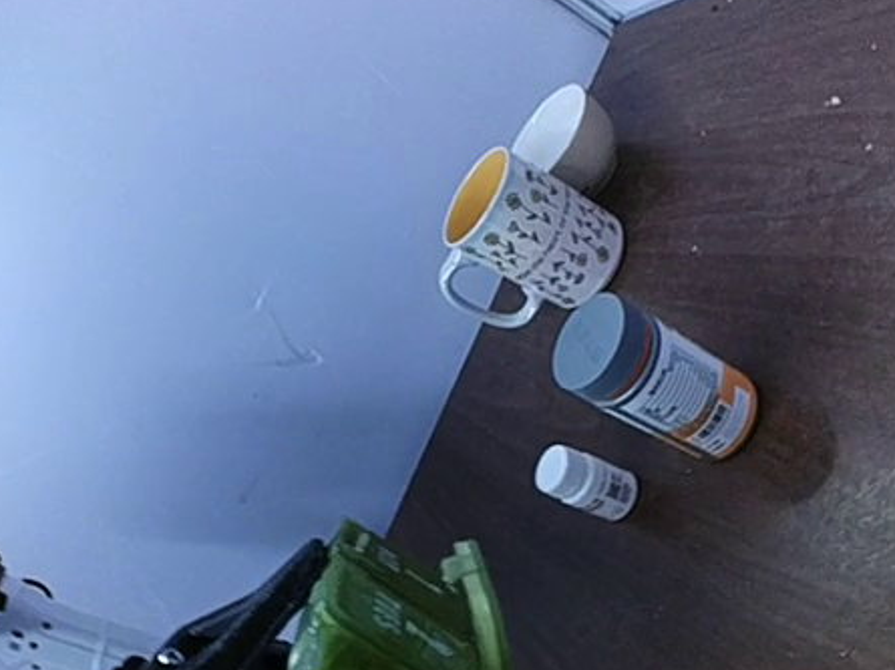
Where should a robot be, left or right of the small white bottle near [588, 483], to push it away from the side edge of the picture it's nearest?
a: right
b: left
a
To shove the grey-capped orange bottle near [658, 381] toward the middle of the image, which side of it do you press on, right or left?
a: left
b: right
b
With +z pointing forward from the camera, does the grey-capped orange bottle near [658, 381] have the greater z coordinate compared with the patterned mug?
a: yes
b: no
b
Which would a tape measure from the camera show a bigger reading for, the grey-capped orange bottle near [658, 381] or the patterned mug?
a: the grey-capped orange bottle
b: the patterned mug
b
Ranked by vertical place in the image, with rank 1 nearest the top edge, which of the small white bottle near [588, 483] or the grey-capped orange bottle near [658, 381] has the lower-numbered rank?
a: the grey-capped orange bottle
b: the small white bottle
a
